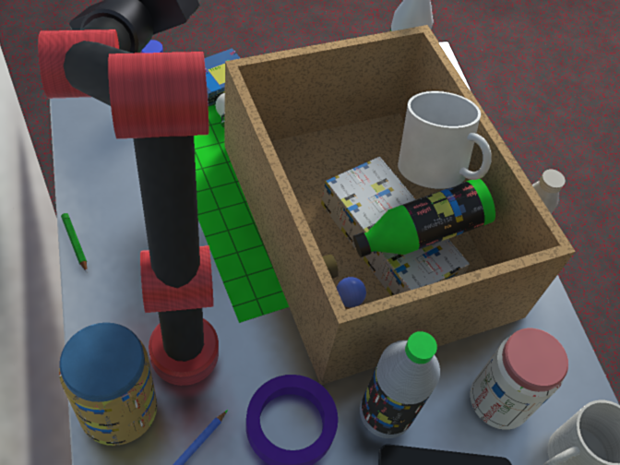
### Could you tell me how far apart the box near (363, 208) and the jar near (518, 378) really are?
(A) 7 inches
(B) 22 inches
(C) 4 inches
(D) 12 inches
D

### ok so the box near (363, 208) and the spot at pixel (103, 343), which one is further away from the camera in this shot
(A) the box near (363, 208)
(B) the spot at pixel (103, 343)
A

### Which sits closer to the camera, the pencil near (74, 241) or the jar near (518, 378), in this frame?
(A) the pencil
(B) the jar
B

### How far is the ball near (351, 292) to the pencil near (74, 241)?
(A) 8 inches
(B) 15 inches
B

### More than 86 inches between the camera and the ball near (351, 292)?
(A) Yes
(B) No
B

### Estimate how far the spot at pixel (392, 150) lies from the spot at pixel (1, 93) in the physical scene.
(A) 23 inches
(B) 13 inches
A

